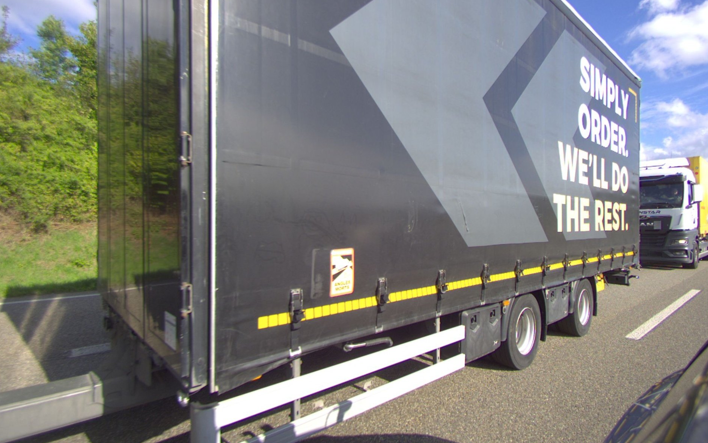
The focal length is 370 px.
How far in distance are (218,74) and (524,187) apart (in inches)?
115

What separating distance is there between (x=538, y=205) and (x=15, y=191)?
13.2ft

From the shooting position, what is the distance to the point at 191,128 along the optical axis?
1.55 meters

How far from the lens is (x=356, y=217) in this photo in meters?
2.07

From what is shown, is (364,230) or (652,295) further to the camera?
(652,295)

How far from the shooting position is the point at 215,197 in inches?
63.7

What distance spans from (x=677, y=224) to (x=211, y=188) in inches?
638

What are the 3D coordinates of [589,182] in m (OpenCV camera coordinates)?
(3.02, -0.48, 4.85)

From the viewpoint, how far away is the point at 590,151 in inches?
189

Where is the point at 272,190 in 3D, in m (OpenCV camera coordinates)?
(-0.41, -0.15, 1.85)

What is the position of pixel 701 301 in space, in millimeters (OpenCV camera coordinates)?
(6729, 1485, 7391)

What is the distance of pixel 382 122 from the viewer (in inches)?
87.6

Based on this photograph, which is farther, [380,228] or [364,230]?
[380,228]

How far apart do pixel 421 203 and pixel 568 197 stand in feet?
9.11

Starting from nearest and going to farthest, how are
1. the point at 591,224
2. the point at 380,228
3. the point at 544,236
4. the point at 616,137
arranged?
the point at 380,228, the point at 544,236, the point at 591,224, the point at 616,137

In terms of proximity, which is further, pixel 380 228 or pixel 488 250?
pixel 488 250

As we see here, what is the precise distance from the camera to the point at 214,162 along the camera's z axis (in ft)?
5.06

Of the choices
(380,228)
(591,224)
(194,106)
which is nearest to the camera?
(194,106)

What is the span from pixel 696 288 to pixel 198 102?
37.9 ft

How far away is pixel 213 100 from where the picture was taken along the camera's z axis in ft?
4.93

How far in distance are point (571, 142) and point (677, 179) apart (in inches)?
479

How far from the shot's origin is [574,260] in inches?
183

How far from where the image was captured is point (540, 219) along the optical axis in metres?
3.79
